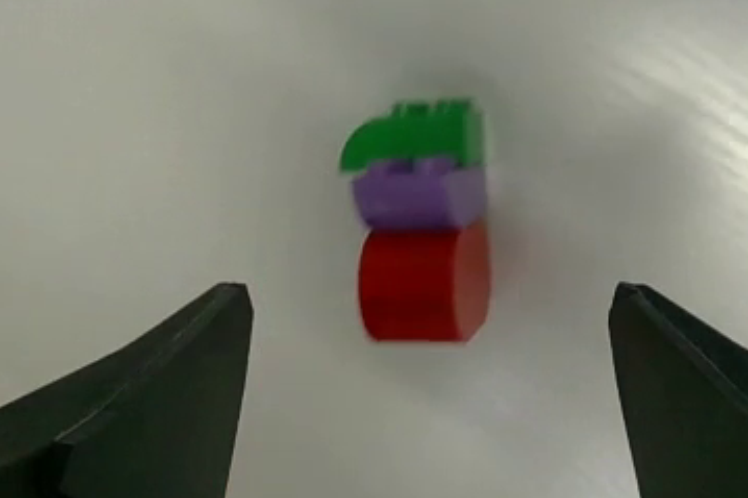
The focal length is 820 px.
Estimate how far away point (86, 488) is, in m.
0.080
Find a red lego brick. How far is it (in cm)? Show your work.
Pixel: (421, 278)
Endpoints: (425, 232), (425, 340)
Span in pixels = 340 − 232 = 108 px
Physical span ≈ 3.5 cm
Depth = focal length × physical span / span in pixels = 820 × 3.5 / 108 = 26.6 cm
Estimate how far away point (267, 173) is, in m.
0.333
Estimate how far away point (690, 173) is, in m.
0.294
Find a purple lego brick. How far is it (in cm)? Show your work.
Pixel: (426, 194)
Endpoints: (417, 162), (420, 228)
Span in pixels = √((420 − 417)² + (228 − 162)²) = 66 px
Physical span ≈ 2.1 cm
Depth = focal length × physical span / span in pixels = 820 × 2.1 / 66 = 26.1 cm
